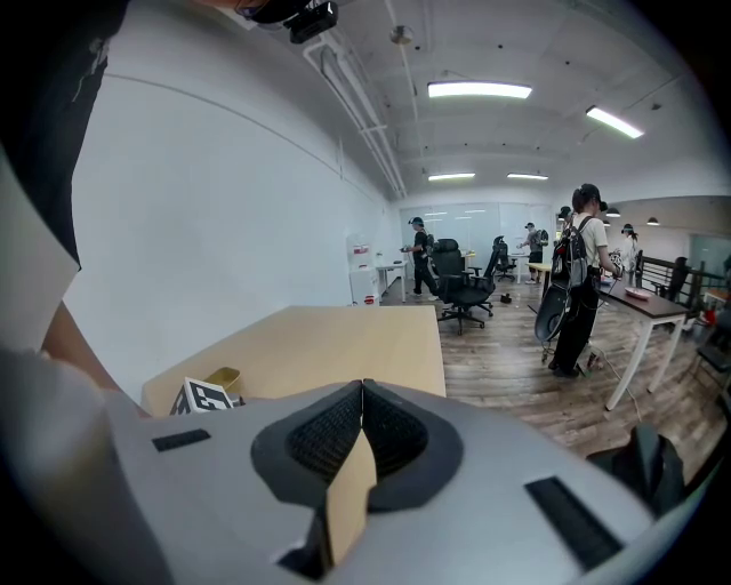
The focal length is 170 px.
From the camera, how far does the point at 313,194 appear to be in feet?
4.655

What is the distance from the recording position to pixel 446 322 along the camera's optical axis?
214.1 cm

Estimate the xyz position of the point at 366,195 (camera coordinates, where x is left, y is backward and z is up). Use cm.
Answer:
(0.1, -274.2, 166.9)

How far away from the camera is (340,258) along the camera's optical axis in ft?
6.395

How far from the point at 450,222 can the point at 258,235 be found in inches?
181.39

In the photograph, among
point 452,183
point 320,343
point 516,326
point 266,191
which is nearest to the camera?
point 320,343

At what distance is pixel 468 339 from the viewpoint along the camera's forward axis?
1.675 metres

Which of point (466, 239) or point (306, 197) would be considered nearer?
point (306, 197)

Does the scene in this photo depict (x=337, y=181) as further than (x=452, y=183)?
No

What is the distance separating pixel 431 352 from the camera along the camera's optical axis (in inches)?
19.86

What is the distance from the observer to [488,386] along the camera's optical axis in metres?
1.030

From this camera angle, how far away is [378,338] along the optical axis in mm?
628

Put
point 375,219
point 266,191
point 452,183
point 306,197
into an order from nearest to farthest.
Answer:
point 266,191
point 306,197
point 375,219
point 452,183

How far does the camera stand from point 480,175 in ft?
11.640

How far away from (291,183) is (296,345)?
1218 mm

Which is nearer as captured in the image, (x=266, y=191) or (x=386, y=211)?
(x=266, y=191)

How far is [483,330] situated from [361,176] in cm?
289.9

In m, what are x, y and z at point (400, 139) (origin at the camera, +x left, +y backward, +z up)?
(-0.731, -2.946, 3.275)

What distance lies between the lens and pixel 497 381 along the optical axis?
105.7 centimetres

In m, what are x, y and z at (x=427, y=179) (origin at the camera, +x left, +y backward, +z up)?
(-1.669, -4.047, 3.062)

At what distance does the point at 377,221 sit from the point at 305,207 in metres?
2.316

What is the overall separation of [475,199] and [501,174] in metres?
1.070

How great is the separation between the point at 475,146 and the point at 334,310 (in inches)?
191.48
